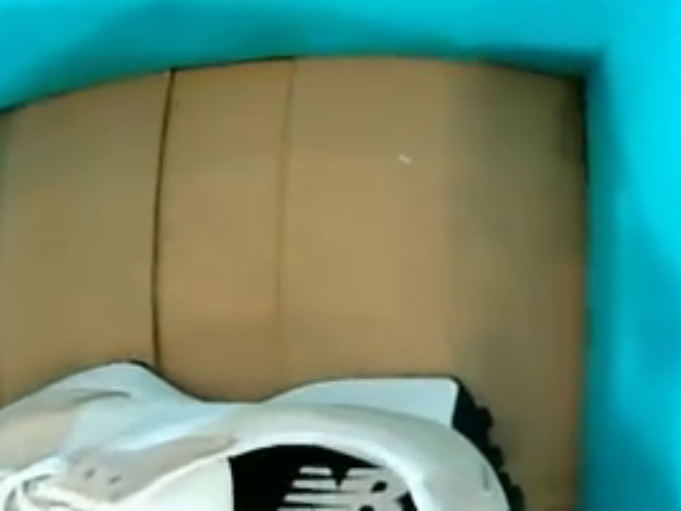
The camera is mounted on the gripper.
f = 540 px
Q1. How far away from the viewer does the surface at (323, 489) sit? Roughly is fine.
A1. roughly 0.20 m

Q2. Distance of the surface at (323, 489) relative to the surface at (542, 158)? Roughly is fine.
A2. roughly 0.18 m

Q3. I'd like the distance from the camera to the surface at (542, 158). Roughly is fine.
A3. roughly 0.25 m

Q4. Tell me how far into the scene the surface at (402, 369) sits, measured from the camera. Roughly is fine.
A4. roughly 0.24 m

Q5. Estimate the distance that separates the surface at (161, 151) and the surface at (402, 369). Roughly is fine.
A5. roughly 0.17 m

